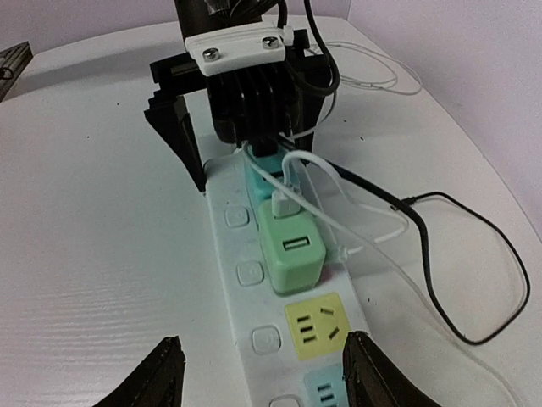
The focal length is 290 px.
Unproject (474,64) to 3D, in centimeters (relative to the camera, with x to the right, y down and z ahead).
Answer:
(30.3, -20.1, 31.2)

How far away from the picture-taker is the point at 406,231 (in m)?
0.234

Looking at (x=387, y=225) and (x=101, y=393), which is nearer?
(x=101, y=393)

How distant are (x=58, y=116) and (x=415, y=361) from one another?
1.522ft

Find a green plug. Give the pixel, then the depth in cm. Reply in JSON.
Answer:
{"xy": [292, 246], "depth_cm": 13.9}

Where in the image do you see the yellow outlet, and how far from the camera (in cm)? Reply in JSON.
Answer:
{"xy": [318, 324], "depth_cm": 15.2}

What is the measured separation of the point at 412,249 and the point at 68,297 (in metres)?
0.281

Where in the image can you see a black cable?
(426, 255)

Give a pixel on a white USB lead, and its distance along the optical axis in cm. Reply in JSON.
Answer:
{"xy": [286, 202], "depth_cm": 14.1}

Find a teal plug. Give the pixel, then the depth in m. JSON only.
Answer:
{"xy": [263, 188], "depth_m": 0.156}

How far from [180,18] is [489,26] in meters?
0.393

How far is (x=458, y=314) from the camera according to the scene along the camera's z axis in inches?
7.45

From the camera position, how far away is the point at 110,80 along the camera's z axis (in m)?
0.358

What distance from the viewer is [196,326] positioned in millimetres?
180

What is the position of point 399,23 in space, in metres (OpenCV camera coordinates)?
(0.254, -0.341, 0.438)

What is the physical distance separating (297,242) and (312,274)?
0.068ft

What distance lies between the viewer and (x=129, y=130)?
0.955 feet

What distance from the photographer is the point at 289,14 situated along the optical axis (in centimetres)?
56.3

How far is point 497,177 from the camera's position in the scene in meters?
0.290

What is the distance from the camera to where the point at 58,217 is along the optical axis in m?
0.219

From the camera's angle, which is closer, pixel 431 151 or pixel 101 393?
pixel 101 393

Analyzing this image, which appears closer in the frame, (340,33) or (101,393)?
(101,393)
